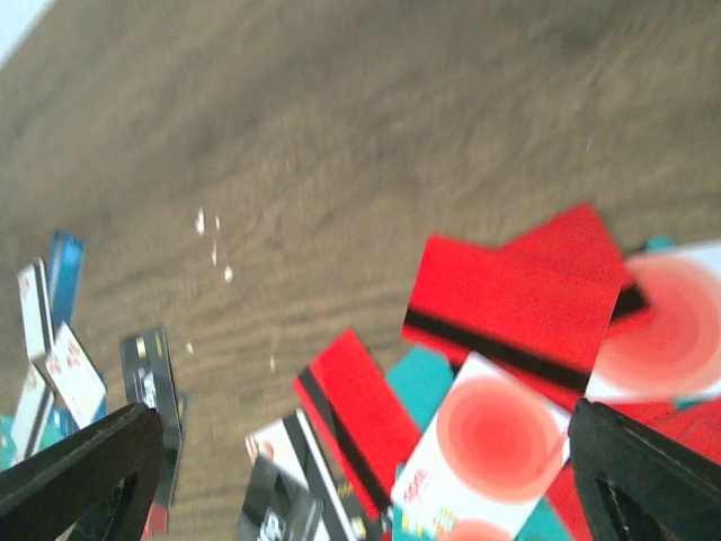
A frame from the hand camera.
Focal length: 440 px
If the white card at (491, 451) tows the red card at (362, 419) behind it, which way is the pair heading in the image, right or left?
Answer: right
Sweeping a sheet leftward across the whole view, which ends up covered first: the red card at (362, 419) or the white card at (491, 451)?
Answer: the white card
